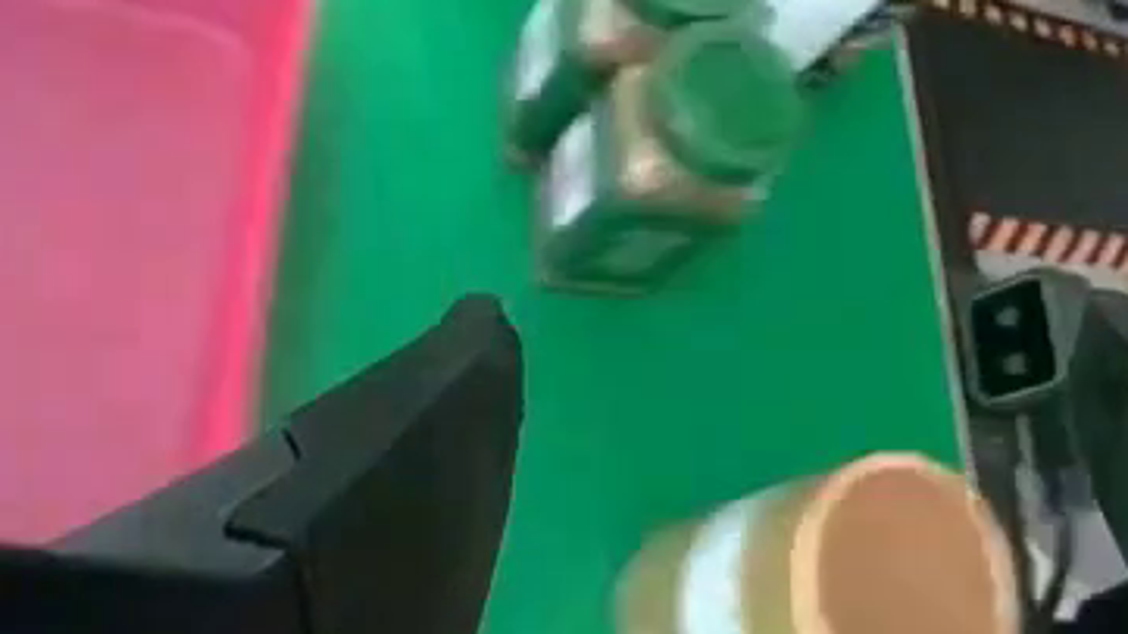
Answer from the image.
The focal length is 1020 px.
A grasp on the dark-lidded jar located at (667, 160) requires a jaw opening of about 50 mm.
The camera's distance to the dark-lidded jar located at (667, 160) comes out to 264 mm.
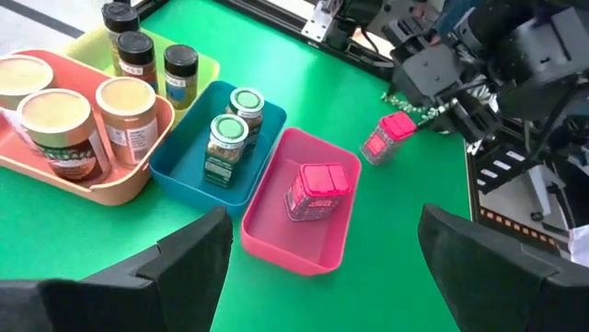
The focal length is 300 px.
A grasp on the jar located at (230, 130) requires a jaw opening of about 43 mm.
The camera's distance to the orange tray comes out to 389 mm.
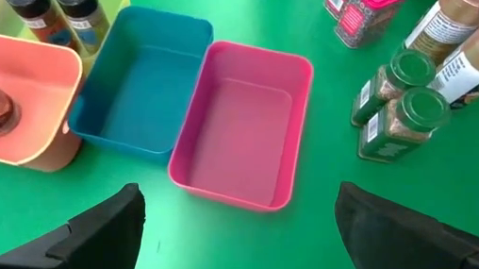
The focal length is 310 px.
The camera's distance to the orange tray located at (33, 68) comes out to 404 mm.
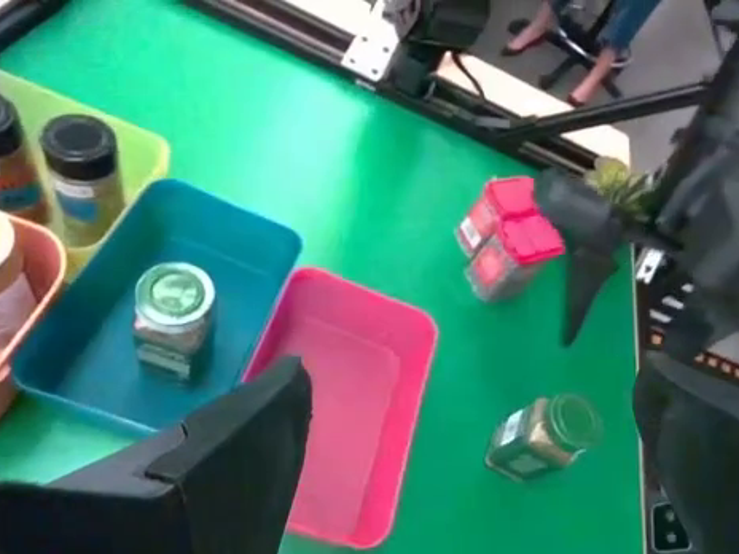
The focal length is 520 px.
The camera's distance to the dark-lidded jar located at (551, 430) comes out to 376 mm.
